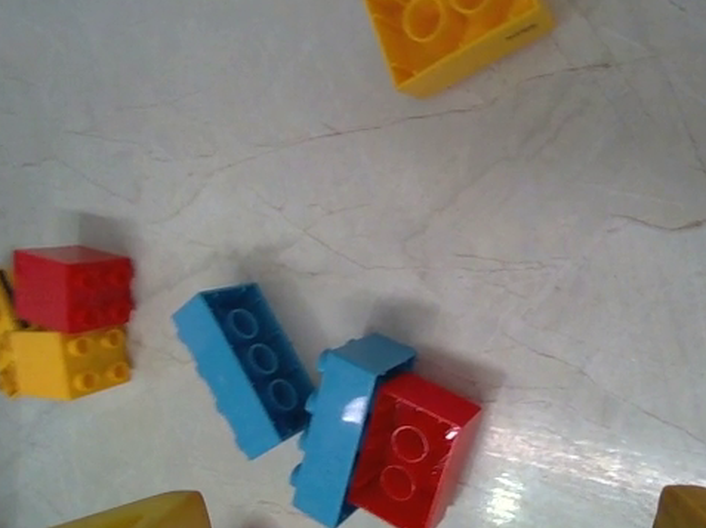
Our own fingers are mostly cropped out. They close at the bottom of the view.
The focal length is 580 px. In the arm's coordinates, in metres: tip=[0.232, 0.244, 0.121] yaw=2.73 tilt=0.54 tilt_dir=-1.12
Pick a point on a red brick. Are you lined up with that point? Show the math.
Red brick: at (410, 451)
Going straight down, the gripper lands at: (567, 370)
Gap right in the picture ≈ -0.049 m
Gap up in the picture ≈ -0.029 m
Picture right, in the arm's axes = (cos(yaw), sin(yaw)) = (cos(2.73), sin(2.73)) = (-0.916, 0.400)
Picture up, in the arm's axes = (-sin(yaw), cos(yaw)) = (-0.400, -0.916)
Move = gap right × picture right + gap up × picture up = -0.049 × (-0.916, 0.400) + (-0.029) × (-0.400, -0.916) = (0.056, 0.007) m
Goal = tip + move = (0.232, 0.244) + (0.056, 0.007) = (0.288, 0.251) m
Length of the move = √(0.056² + 0.007²) = 0.056 m
Lined up (within 0.02 m)? 0.056 ≥ 0.02, so no
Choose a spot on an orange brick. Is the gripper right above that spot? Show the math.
Orange brick: at (459, 12)
Going straight down, the gripper lands at: (567, 370)
Gap right in the picture ≈ -0.027 m
Gap up in the picture ≈ 0.109 m
Picture right, in the arm's axes = (cos(yaw), sin(yaw)) = (cos(2.73), sin(2.73)) = (-0.916, 0.400)
Picture up, in the arm's axes = (-sin(yaw), cos(yaw)) = (-0.400, -0.916)
Move = gap right × picture right + gap up × picture up = -0.027 × (-0.916, 0.400) + 0.109 × (-0.400, -0.916) = (-0.019, -0.111) m
Goal = tip + move = (0.232, 0.244) + (-0.019, -0.111) = (0.213, 0.133) m
Length of the move = √((-0.019)² + (-0.111)²) = 0.113 m
Lined up (within 0.02 m)? 0.113 ≥ 0.02, so no
